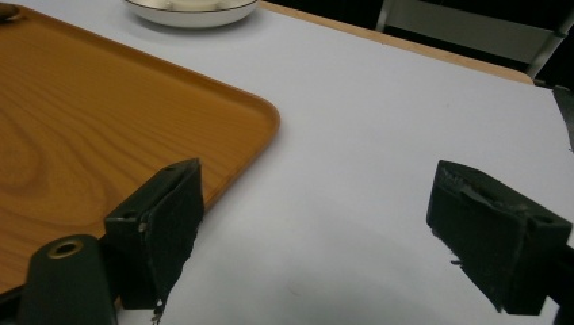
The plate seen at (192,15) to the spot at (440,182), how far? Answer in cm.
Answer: 32.5 centimetres.
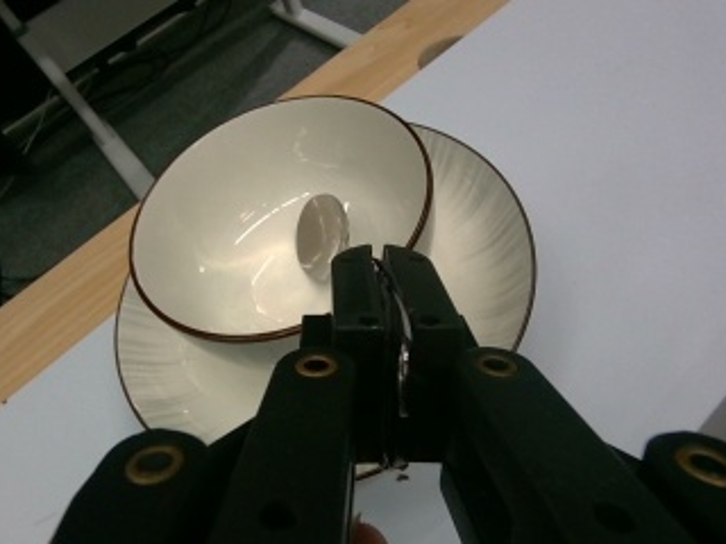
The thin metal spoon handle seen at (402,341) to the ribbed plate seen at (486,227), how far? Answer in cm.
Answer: 13.8 centimetres.
